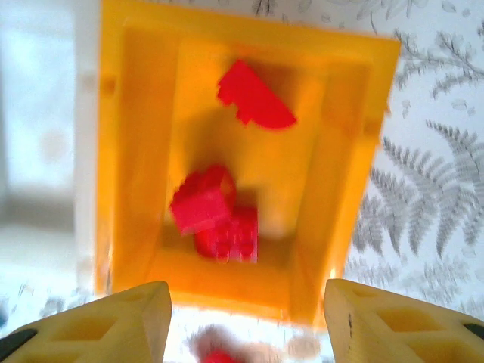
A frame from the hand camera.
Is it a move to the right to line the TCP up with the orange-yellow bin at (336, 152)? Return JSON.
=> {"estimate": true}
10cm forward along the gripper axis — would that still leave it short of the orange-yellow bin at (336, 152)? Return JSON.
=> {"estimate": false}
